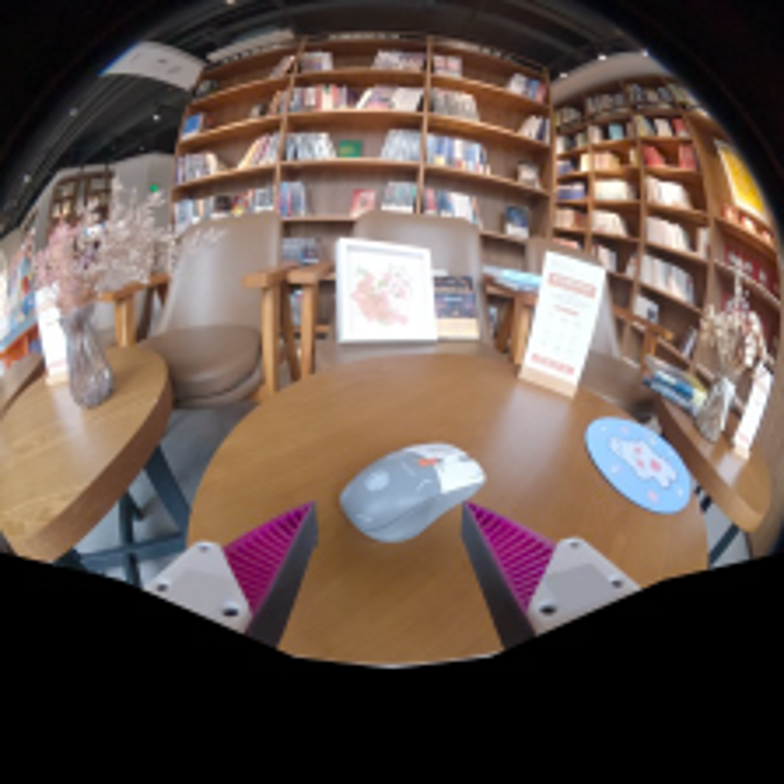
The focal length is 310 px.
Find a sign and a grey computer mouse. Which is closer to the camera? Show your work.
Sign: pixel (568, 292), depth ≈ 39.9 cm
Grey computer mouse: pixel (404, 491), depth ≈ 21.6 cm
Comparison: 21.6 < 39.9
Closer to the camera: grey computer mouse
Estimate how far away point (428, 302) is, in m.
0.869
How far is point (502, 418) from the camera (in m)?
0.373
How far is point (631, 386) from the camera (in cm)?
75.3
